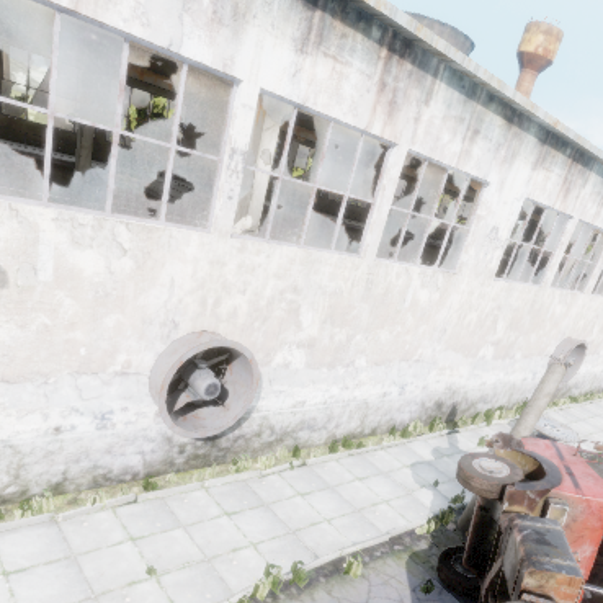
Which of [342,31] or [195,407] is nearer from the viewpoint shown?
[342,31]

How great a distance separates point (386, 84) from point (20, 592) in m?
11.4

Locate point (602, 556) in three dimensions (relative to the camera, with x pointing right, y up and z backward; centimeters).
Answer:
(674, -568, -1039)

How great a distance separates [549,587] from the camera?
6451mm

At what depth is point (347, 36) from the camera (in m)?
10.7

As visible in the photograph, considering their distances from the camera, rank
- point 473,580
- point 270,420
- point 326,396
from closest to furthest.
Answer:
point 473,580 < point 270,420 < point 326,396

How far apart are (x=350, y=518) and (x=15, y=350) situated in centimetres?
751

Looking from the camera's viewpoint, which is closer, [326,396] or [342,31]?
[342,31]

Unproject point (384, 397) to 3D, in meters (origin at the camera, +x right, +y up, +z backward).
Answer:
(2.56, -2.98, -15.50)

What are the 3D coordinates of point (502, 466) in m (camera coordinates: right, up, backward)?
(4.05, -3.32, -9.80)

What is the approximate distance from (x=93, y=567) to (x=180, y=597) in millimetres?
1552

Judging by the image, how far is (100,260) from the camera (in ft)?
30.3

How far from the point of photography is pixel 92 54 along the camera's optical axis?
22.6m

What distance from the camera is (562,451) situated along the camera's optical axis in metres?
10.4

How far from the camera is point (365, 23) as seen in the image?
35.5 ft

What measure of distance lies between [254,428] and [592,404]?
20906 mm

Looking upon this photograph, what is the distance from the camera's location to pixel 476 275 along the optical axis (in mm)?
16110

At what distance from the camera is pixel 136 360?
10.2 metres

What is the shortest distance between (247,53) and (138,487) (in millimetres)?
8474

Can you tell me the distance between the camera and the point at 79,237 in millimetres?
8949

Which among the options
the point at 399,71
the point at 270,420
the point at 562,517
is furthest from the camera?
the point at 270,420

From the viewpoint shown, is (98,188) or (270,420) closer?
(270,420)

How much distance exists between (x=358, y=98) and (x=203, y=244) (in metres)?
4.35
